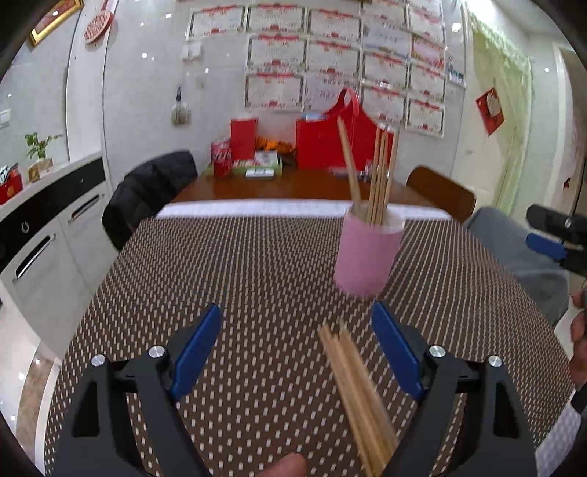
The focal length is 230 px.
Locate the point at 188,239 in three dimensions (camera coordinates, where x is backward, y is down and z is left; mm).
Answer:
(-387, -13, 198)

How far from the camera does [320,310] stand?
0.911ft

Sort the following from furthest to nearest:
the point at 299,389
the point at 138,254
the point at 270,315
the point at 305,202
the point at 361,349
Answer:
1. the point at 305,202
2. the point at 138,254
3. the point at 270,315
4. the point at 361,349
5. the point at 299,389

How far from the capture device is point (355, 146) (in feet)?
2.721

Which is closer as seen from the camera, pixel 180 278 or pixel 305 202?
pixel 180 278

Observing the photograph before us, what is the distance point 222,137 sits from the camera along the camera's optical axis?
0.931 metres

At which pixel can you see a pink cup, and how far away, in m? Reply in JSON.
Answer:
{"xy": [367, 253], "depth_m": 0.262}

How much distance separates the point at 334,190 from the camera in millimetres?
670

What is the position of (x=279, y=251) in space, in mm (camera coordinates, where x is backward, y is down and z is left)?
(-378, 9, 26)

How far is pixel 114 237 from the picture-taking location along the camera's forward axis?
461 mm

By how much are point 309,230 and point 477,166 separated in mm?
1626

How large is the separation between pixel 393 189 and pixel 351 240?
1.961ft

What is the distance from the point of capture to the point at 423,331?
0.805 feet

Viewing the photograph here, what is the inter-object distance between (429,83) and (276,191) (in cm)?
108.4

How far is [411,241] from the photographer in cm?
43.8

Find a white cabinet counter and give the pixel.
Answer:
(48, 228)

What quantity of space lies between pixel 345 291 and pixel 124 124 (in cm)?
126.9

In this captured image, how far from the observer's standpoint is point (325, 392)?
0.610 ft
